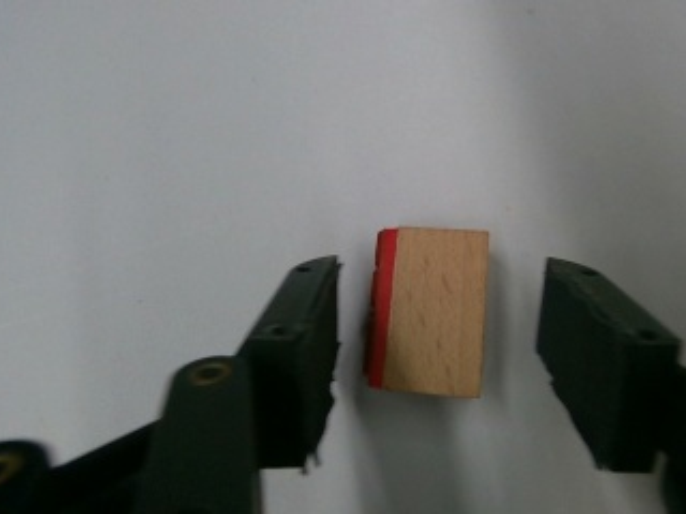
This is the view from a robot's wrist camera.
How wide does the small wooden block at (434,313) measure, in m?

I'd put it at 0.024 m.

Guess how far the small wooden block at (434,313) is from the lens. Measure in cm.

Somewhere near 9.9 cm.

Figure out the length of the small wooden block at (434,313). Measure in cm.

3.5 cm, roughly.

